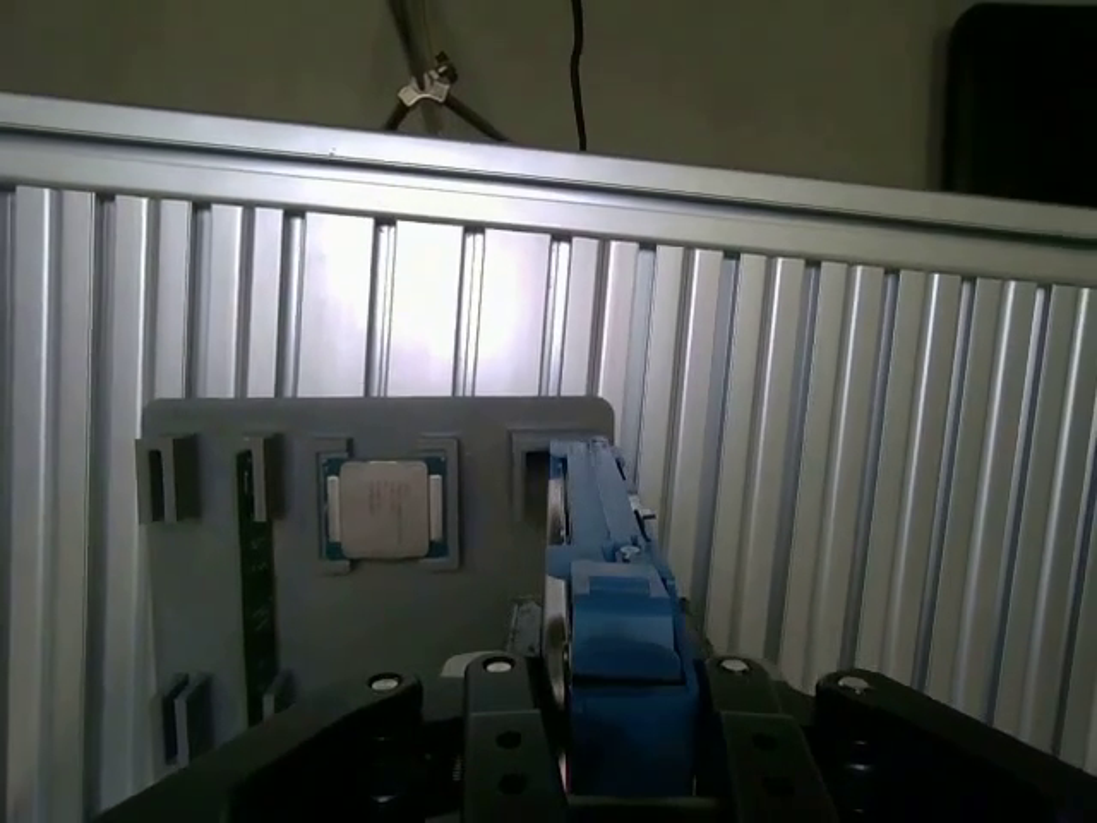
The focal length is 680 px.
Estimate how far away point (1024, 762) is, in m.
0.089
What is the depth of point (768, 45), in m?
1.115
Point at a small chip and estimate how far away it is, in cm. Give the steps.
Position in the image: (383, 492)
Edges: (383, 462), (383, 558)
Size in the image = 558 - 462 = 96 px
Actual size ≈ 4.1 cm
Depth = focal length · actual size / size in the image = 680 · 4.1 / 96 = 29.0 cm
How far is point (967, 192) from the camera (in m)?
1.093
